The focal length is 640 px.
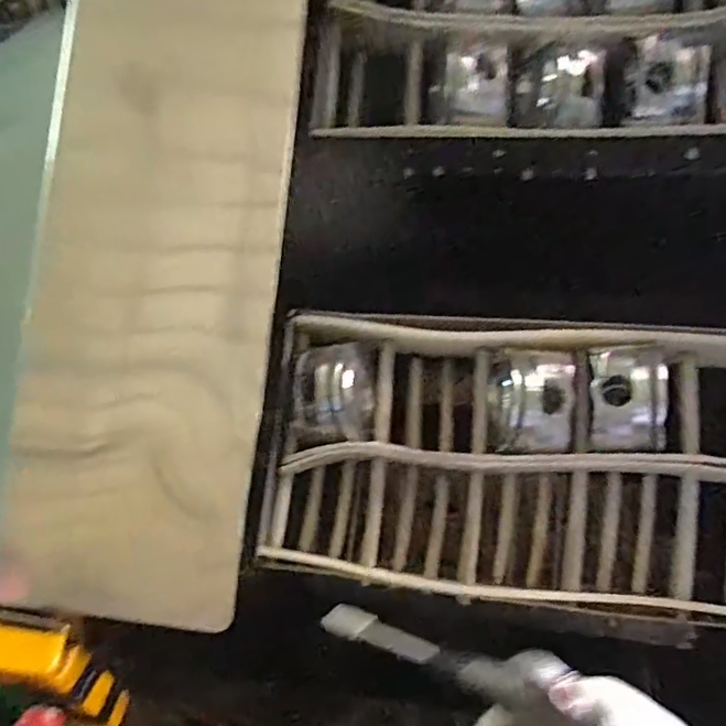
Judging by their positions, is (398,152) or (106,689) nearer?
(106,689)

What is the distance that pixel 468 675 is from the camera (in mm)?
330

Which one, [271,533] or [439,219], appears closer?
[271,533]

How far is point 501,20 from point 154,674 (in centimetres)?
71.6

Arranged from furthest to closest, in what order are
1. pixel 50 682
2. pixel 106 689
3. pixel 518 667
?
1. pixel 106 689
2. pixel 50 682
3. pixel 518 667

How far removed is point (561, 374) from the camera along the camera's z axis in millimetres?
498

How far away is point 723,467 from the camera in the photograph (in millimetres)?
488

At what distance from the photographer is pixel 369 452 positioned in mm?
524

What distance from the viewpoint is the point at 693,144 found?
579 millimetres

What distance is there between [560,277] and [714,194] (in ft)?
0.470

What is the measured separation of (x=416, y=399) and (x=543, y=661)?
11.80 inches

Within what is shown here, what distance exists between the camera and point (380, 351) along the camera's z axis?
0.553 metres

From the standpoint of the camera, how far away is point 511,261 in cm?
65.2

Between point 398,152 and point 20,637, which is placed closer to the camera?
point 20,637

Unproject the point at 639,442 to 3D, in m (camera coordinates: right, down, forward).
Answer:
(0.209, 0.063, 0.483)

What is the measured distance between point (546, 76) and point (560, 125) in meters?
0.040

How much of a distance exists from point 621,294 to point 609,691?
1.334 feet

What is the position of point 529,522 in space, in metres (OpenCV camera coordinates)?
(0.142, 0.140, 0.536)

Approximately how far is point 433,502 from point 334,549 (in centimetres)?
9.8

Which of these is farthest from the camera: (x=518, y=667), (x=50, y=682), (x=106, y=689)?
(x=106, y=689)

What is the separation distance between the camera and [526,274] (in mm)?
652

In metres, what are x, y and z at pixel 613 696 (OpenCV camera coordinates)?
(0.132, 0.178, 0.321)

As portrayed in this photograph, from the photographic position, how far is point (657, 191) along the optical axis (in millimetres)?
597
